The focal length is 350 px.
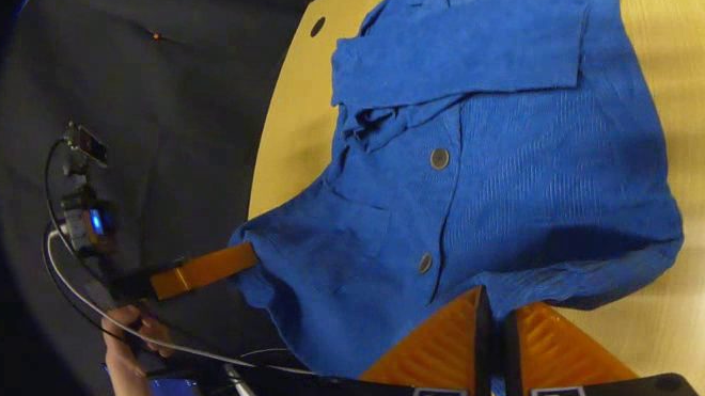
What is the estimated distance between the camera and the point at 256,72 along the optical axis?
2.793 feet

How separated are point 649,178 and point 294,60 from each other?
0.787 metres

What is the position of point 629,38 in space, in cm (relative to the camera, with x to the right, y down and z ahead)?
(21.0, -14.8, 17.8)

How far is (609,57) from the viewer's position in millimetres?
183

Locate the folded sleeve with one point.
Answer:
(461, 56)

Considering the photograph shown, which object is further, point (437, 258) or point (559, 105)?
point (437, 258)

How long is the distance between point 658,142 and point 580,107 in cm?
6.9

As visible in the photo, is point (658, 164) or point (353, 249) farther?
point (353, 249)

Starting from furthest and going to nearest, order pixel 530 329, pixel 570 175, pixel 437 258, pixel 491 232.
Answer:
pixel 437 258
pixel 491 232
pixel 570 175
pixel 530 329

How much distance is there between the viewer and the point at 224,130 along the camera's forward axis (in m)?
1.013

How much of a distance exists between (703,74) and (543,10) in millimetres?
165

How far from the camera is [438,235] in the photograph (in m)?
0.286

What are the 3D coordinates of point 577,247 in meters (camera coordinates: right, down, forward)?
(0.149, 0.042, 0.195)

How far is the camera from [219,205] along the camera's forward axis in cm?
134.0

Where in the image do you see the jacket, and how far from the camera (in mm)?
[494,136], 262 mm

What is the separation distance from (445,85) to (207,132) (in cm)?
89.0

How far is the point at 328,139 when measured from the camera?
1.788 feet

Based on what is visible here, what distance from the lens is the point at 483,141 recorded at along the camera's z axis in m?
0.269

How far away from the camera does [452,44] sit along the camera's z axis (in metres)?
0.324
